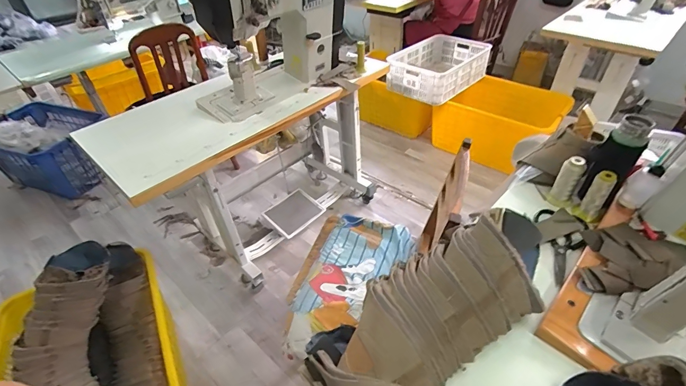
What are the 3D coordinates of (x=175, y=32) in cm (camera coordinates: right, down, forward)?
(-92.0, -88.2, 193.9)

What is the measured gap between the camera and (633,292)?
66.5cm

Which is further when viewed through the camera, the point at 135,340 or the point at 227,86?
the point at 227,86

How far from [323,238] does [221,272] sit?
82.3cm

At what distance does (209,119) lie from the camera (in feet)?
4.571

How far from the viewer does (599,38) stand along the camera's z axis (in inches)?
83.90

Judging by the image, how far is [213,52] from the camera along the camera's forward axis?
2.522m

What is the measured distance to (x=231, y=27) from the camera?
118.8 cm

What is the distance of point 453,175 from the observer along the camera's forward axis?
3.229 feet

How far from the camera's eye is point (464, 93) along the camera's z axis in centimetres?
267.6

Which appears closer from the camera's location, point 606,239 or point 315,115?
point 606,239

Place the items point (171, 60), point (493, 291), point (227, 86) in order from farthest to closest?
point (171, 60), point (227, 86), point (493, 291)

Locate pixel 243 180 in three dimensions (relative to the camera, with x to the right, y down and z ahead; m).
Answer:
(-0.553, -0.072, 1.951)

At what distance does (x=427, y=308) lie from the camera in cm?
51.7

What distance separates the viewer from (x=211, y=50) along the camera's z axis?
8.318 feet

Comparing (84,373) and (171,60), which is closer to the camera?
(84,373)

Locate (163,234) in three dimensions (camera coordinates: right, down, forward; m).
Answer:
(-1.103, 0.252, 2.162)

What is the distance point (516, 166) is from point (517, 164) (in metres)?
0.010

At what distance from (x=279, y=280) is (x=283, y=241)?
8.32 inches

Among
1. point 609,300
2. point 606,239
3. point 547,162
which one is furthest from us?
point 547,162

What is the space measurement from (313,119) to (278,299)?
88.0 cm

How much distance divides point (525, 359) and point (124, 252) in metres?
1.448

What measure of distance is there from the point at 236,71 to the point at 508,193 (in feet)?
3.387
